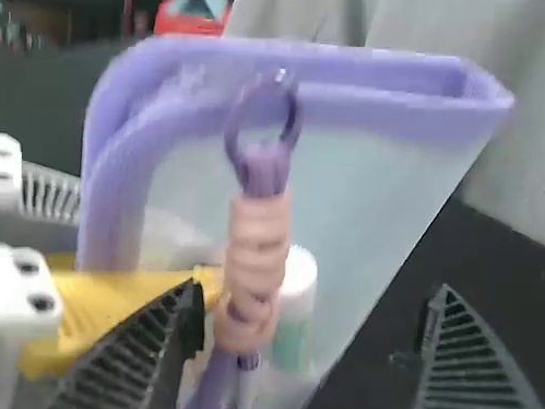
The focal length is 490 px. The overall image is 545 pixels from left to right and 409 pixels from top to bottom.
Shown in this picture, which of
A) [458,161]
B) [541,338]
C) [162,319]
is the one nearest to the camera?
[162,319]

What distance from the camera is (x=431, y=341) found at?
10.2 cm

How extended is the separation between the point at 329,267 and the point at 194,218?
0.207ft

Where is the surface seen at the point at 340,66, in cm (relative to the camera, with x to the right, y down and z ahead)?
(2.0, -4.1, 14.7)

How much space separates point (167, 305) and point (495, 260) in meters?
0.337

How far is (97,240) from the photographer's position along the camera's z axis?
14.0 centimetres

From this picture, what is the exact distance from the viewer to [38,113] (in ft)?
1.566

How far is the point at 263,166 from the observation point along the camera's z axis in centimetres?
13.2

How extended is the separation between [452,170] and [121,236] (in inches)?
4.21

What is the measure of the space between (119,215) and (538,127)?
1.475ft

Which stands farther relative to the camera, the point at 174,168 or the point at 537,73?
the point at 537,73

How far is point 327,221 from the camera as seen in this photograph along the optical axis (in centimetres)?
17.4

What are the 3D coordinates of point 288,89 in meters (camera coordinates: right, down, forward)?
(0.004, -0.030, 0.130)

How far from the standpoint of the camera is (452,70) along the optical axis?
0.529ft

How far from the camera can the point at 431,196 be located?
6.79 inches

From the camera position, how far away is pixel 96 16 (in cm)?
164.3

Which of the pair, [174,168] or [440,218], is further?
[440,218]

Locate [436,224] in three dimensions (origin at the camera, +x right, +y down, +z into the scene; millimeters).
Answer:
(135, 17, 417)

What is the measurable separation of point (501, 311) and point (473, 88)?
0.242m

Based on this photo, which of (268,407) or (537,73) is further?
(537,73)

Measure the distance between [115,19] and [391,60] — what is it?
5.549 ft

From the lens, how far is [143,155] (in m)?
0.128

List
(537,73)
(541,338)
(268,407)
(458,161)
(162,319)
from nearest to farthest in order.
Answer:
(162,319) → (458,161) → (268,407) → (541,338) → (537,73)
